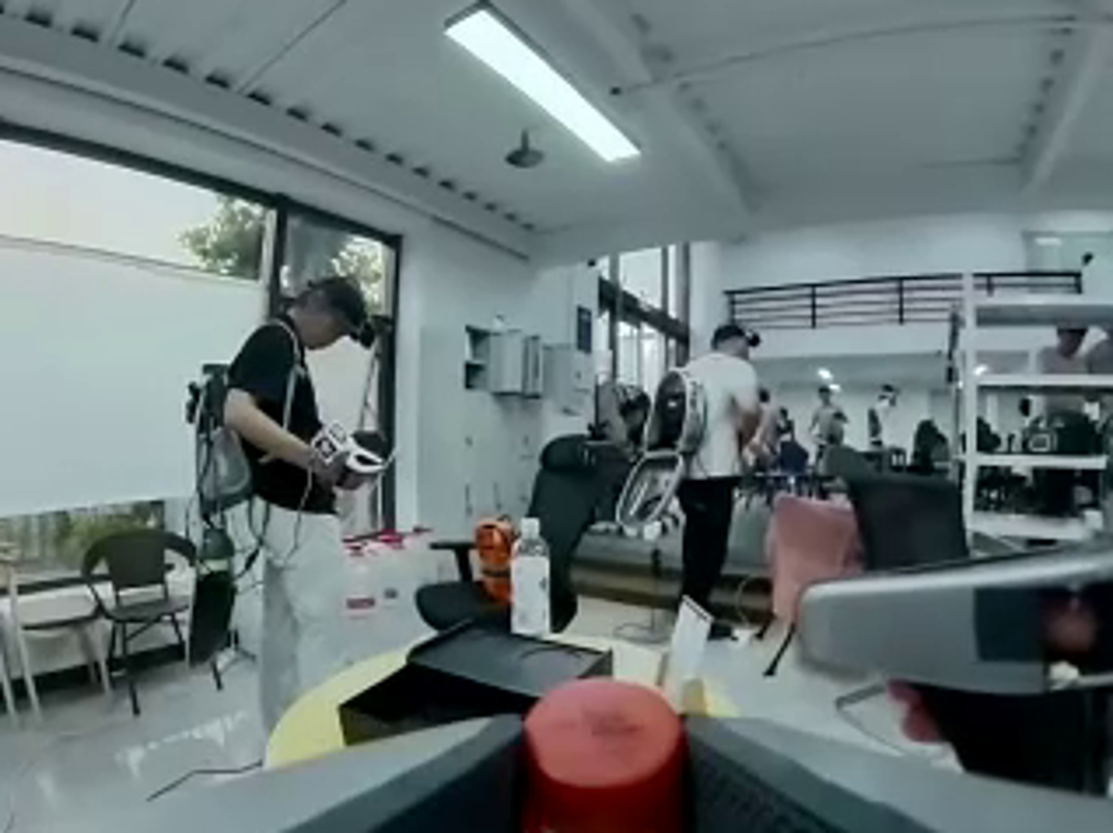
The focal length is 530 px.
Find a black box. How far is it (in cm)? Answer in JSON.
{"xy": [470, 673], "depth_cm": 63.0}
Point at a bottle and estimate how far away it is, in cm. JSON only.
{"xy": [530, 568], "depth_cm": 82.4}
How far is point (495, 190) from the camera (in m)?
3.632
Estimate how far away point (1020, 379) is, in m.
2.339
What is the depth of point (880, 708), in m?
1.966
